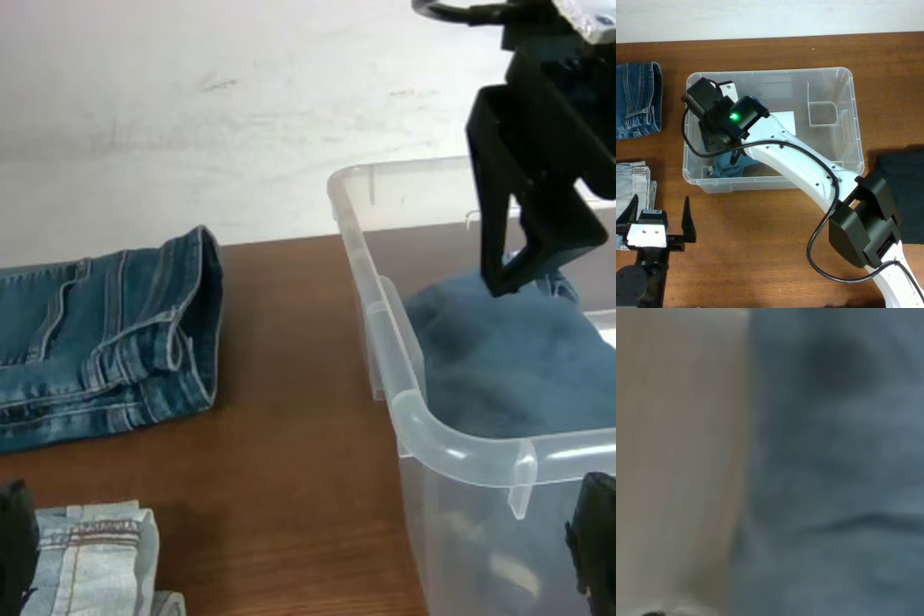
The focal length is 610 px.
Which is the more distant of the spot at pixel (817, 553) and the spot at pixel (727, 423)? spot at pixel (727, 423)
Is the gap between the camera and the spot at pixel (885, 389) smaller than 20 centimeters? yes
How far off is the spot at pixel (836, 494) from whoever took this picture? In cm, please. 16.9
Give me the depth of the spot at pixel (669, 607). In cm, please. 23.5
